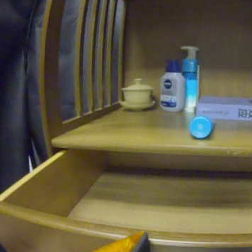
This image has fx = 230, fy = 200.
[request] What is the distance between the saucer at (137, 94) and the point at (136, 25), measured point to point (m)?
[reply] 0.251
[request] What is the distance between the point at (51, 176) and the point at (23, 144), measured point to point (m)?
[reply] 0.493
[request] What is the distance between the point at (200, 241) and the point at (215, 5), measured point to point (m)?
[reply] 0.654
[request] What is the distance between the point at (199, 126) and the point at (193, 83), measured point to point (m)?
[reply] 0.264
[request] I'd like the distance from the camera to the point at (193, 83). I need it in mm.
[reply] 543
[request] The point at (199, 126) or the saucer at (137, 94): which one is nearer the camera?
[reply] point at (199, 126)
